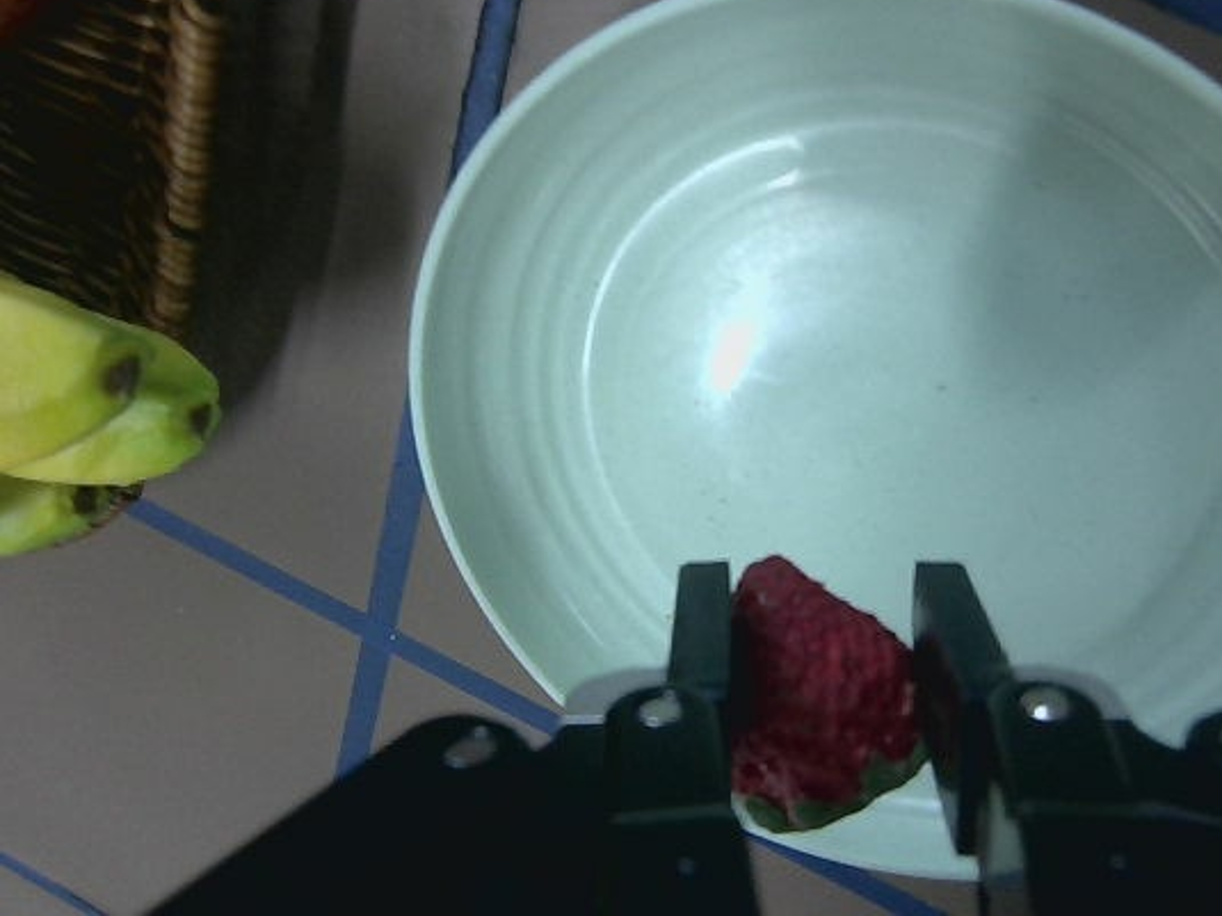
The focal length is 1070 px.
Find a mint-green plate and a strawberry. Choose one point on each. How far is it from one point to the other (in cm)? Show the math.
Mint-green plate: at (859, 270), depth ≈ 20.7 cm
Strawberry: at (825, 734), depth ≈ 13.4 cm
Gap in the image plane ≈ 6.6 cm
Depth gap = 20.7 − 13.4 = 7.3 cm
Distance = √(gap in the image plane² + depth gap²) = √(6.6² + 7.3²) = 9.8 cm
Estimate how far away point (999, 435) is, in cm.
21.4
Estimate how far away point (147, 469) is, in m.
0.211
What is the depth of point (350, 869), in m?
0.089
